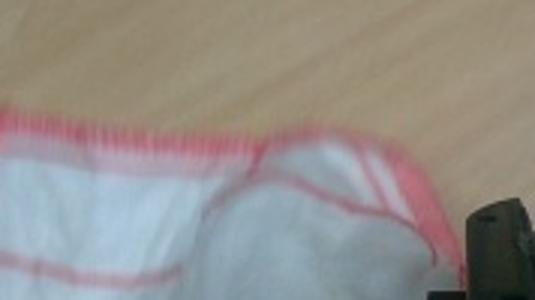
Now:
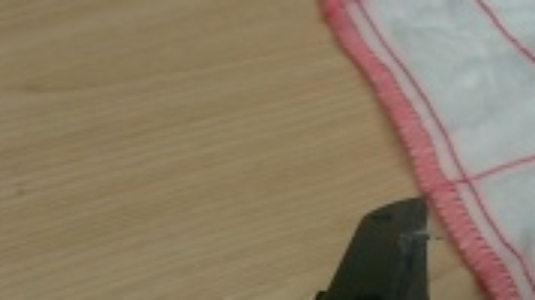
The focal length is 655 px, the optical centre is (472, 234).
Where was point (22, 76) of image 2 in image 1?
out of view
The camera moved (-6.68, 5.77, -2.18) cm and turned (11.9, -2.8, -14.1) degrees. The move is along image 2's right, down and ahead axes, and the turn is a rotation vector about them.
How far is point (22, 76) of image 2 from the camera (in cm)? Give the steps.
Same point in image 1: out of view, so can't triangulate
Depth ≈ 19.2 cm
